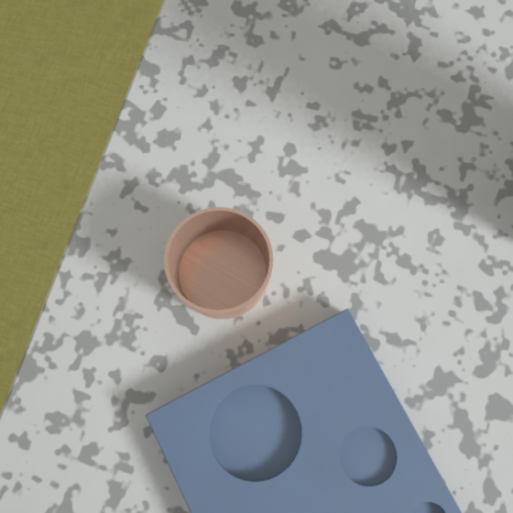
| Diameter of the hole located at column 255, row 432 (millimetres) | 43 mm |
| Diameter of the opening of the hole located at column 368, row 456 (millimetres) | 26 mm |
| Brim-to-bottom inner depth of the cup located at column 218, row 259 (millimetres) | 30 mm |
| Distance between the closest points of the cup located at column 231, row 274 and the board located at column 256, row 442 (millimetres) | 21 mm |
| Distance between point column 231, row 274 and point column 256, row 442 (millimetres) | 81 mm |
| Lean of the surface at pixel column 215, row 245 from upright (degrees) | 90 deg |
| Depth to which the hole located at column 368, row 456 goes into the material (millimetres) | 4 mm |
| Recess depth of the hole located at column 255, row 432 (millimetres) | 6 mm |
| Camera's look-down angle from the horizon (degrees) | 77 deg |
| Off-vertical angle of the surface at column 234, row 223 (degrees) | 3 deg |
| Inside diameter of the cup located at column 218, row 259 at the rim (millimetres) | 46 mm |
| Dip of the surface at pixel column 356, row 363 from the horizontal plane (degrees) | 0 deg |
